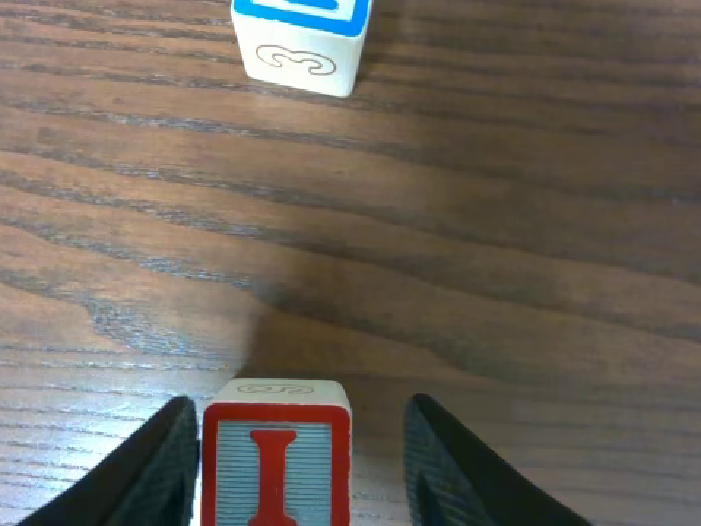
- What distance separates the cube at pixel (278, 421) from the camera? (Unit: centimetres) Reply in plain English.
- About 8.8cm from the camera.
- How far must the arm move sideways so the gripper is aligned with the cube at pixel (278, 421)? (Unit: centimetres) Reply in plain English.
- About 0.3cm to the left, I think.
